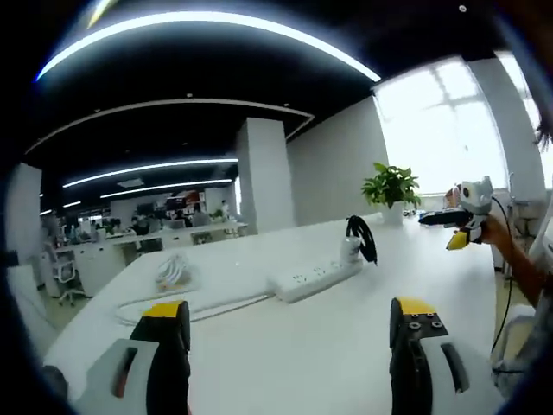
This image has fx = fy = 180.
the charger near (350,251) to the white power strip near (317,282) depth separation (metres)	0.05
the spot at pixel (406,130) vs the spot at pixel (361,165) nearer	spot at pixel (406,130)
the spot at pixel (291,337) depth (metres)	0.19
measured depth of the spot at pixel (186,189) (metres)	4.53
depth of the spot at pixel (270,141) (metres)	2.97
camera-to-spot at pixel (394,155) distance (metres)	2.15
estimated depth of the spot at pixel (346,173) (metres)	2.82
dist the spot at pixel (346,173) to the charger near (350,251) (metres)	2.73
